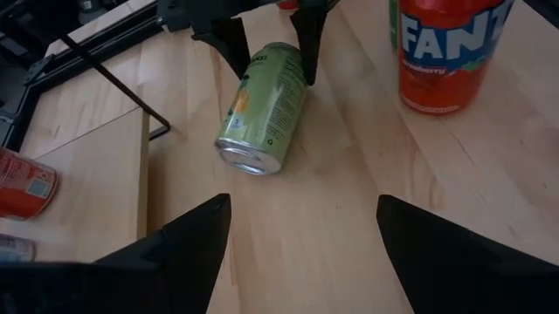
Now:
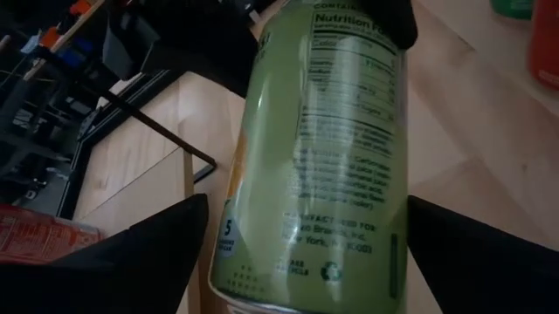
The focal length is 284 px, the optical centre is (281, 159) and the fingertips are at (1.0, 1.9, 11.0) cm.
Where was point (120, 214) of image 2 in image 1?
[77, 160]
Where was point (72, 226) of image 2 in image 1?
[30, 162]
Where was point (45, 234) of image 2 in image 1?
[7, 165]
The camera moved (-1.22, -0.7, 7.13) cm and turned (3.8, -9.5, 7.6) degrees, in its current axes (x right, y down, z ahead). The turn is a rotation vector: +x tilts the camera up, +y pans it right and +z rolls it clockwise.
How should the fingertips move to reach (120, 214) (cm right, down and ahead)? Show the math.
In image 1: (77, 160)
Lens distortion: small, but there's too little parallax to triangulate reliably
Depth ≈ 29.1 cm
Right of the camera = (x − centre x) × depth ÷ focal length = (120 − 281) × 29.1 ÷ 284 = -16.5 cm
Down from the camera = (y − centre y) × depth ÷ focal length = (214 − 159) × 29.1 ÷ 284 = 5.6 cm
From the fingertips = (right, down, depth) − fingertips = (-16.5, 5.6, 29.1) − (1.0, 1.9, 11.0) = (-17.5, 3.7, 18.1) cm
Between the fingers? no
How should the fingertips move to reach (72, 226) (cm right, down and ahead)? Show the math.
In image 1: (30, 162)
Lens distortion: small
Without the rotation = (30, 162) rotated by (-3.8, 9.5, -7.6) degrees = (106, 206)
Parallax in x = 106 − 72 = 34 px
Pixels from centre = 106 − 281 = -175 px
Depth = (focal length × move right − pixels from centre × move ahead) ÷ parallax = (284 × (-1.22) − (-175) × 7.13) ÷ 34 = (-346.48 − (-1247.75)) ÷ 34 = 901.27 ÷ 34 = 26.5 cm
Right of the camera ≈ -19.8 cm
Down from the camera ≈ 6.3 cm
From the fingertips = (right, down, depth) − fingertips = (-19.8, 6.3, 26.5) − (1.0, 1.9, 11.0) = (-20.8, 4.4, 15.5) cm
Between the fingers? no
